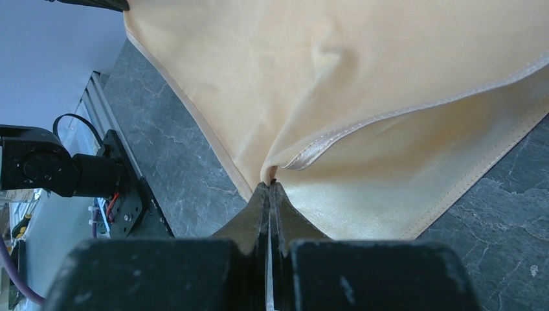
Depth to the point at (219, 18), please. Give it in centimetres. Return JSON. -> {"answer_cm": 33.1}
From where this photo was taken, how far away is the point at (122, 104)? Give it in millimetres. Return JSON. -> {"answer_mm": 498}
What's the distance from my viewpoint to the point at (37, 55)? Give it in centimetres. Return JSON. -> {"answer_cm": 54.7}
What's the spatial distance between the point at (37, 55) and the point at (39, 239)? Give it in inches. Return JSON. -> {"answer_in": 16.4}
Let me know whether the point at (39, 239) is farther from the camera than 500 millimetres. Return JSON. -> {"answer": true}
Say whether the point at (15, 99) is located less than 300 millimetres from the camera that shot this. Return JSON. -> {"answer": false}
